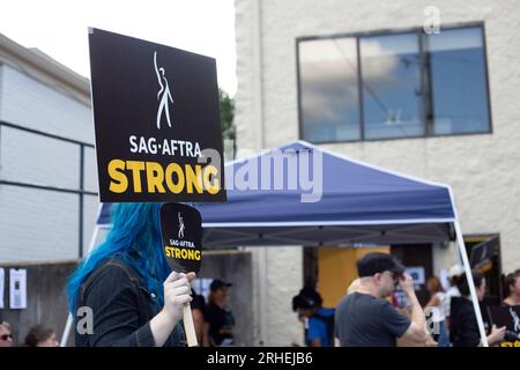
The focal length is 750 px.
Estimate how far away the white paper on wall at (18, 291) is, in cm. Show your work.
Edge pixels: (18, 268), (18, 309)
Real span ≈ 38.8 cm
Span in pixels = 309 - 268 = 41 px
Depth = focal length * real span / span in pixels = 750 * 38.8 / 41 = 709.8 cm
